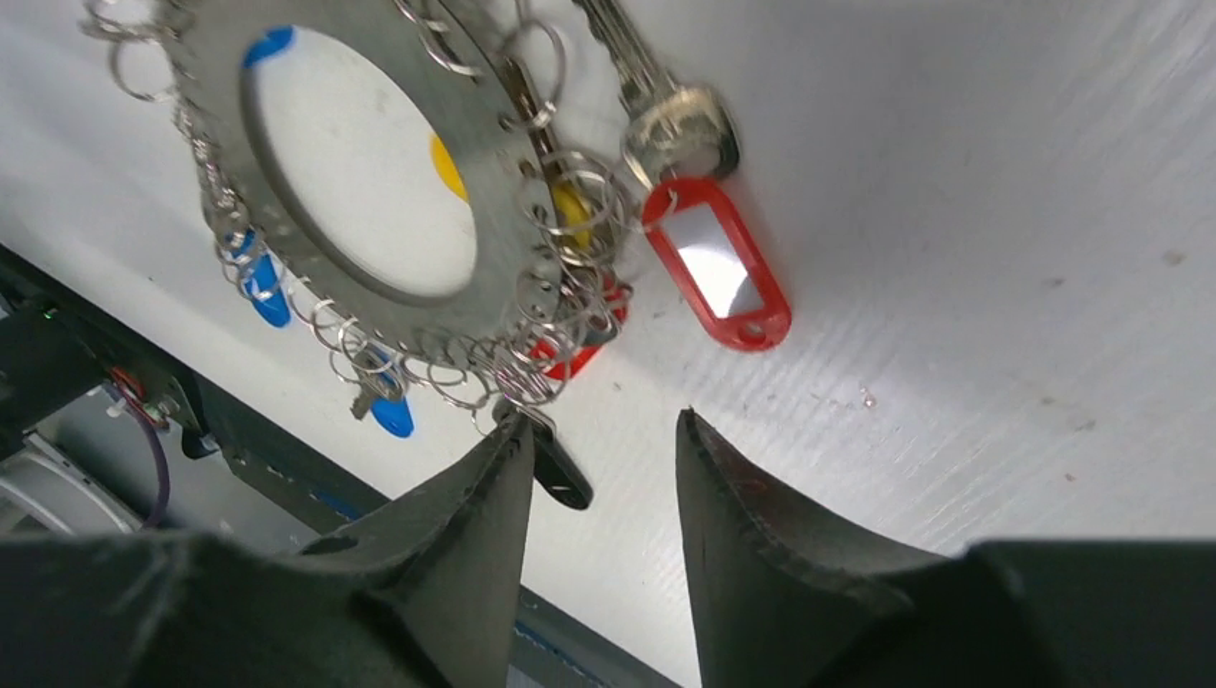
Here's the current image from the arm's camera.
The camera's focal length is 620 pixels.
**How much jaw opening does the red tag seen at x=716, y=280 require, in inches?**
I'd estimate 0.8 inches.

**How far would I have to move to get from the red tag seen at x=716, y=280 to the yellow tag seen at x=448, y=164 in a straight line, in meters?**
I get 0.079 meters.

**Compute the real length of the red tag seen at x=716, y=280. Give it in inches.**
I'd guess 1.8 inches.

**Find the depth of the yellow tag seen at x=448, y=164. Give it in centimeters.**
It's 16.7 centimeters away.

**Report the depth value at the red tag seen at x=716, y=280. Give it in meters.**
I'd say 0.148 meters.

